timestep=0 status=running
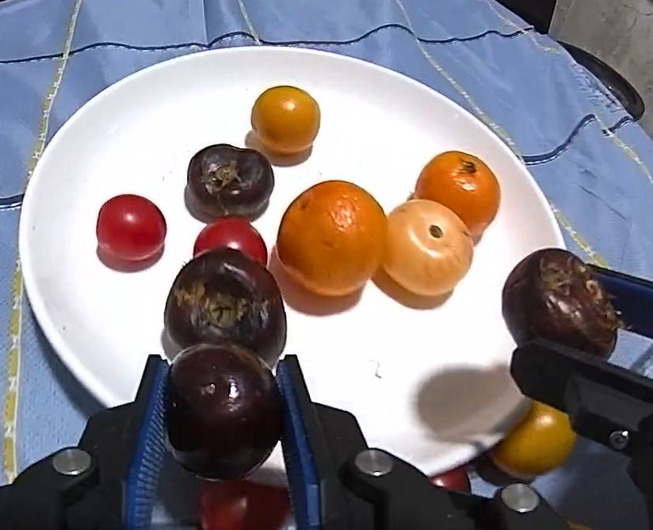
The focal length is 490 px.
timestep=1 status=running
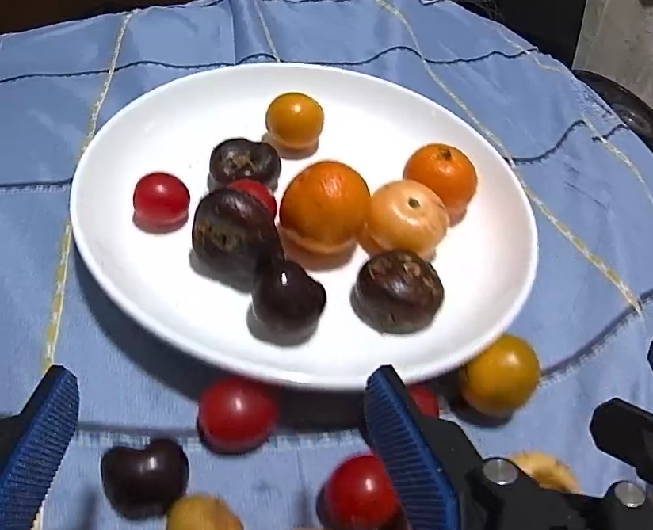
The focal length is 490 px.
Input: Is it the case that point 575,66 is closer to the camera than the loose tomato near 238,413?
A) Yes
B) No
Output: B) No
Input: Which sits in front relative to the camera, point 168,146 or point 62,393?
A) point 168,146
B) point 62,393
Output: B) point 62,393
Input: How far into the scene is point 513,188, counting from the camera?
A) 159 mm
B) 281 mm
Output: B) 281 mm
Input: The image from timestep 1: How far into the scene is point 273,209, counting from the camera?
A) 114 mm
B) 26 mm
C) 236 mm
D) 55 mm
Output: C) 236 mm
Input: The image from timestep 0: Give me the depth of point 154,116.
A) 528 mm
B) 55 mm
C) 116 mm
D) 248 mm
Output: D) 248 mm
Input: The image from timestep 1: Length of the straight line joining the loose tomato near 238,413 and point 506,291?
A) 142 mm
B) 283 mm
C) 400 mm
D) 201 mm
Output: A) 142 mm
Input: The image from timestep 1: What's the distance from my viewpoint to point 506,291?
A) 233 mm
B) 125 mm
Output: A) 233 mm
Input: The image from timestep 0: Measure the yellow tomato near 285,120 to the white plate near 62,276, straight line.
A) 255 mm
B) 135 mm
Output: B) 135 mm
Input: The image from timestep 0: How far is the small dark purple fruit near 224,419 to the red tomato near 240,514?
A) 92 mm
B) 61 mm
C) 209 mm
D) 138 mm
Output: B) 61 mm
